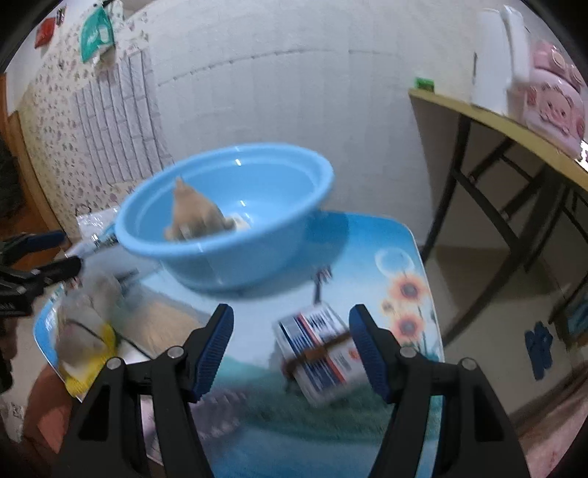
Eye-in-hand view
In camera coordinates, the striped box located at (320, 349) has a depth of 14.6 centimetres.
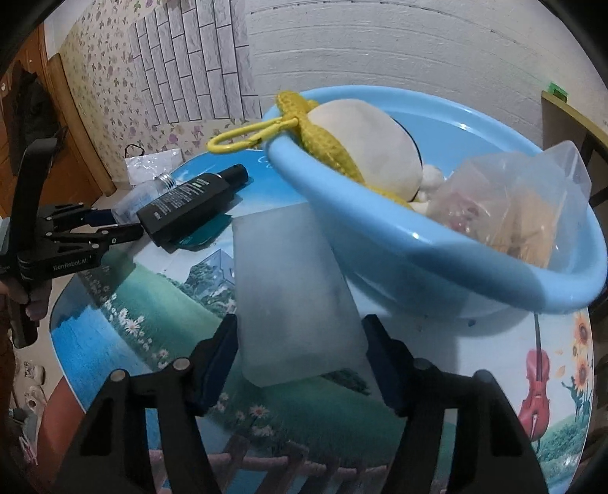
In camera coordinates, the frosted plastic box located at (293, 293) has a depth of 11.7 centimetres.
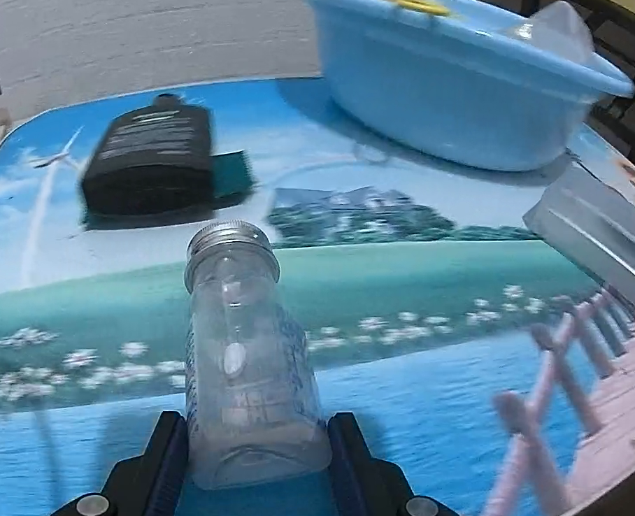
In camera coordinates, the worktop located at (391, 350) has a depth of 15.2 centimetres.
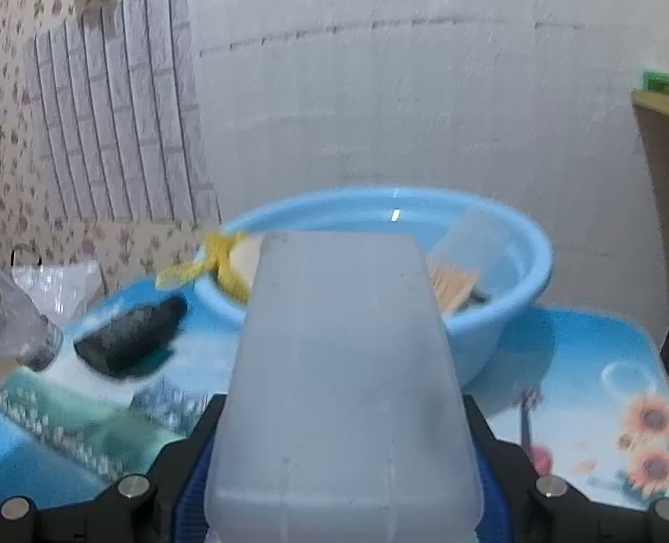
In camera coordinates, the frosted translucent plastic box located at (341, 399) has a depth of 9.7 centimetres.
